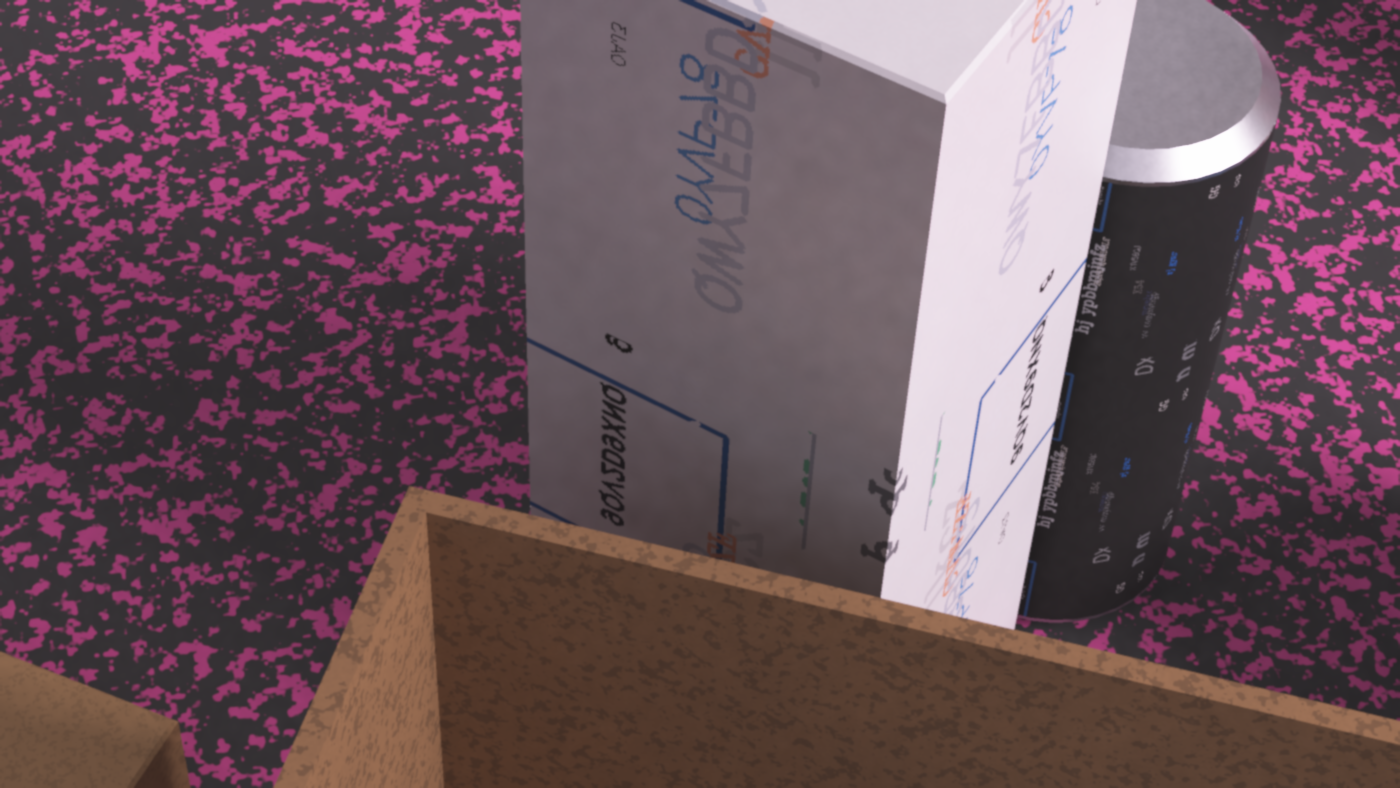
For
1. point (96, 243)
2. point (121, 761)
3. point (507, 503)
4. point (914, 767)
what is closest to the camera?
point (914, 767)

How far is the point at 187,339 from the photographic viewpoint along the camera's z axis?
626 millimetres

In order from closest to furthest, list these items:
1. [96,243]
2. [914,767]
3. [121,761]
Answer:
1. [914,767]
2. [121,761]
3. [96,243]

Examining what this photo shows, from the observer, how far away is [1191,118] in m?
0.487

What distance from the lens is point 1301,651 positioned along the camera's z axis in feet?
1.899

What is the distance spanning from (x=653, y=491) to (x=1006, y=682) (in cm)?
7.9

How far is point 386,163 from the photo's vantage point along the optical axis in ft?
2.183

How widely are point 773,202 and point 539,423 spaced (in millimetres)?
89

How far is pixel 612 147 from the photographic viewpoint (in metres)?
0.429

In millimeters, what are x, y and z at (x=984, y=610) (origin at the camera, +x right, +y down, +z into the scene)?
(55, 42, 540)

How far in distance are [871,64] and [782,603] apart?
9.2 cm

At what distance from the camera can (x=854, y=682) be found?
1.457 ft

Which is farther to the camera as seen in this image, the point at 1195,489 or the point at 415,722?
the point at 1195,489

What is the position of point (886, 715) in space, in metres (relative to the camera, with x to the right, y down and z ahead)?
(0.030, 0.051, 0.448)

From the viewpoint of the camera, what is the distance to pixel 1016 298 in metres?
0.461

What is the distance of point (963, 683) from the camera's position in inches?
17.18

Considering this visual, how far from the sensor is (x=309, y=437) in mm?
608

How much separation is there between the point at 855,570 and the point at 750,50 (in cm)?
10.5

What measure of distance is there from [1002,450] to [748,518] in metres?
0.053

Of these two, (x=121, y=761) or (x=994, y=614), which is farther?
(x=994, y=614)

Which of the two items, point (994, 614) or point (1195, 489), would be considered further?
point (1195, 489)

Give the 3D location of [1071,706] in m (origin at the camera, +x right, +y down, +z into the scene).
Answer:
(0.057, 0.048, 0.433)

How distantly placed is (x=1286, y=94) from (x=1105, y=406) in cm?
19.5
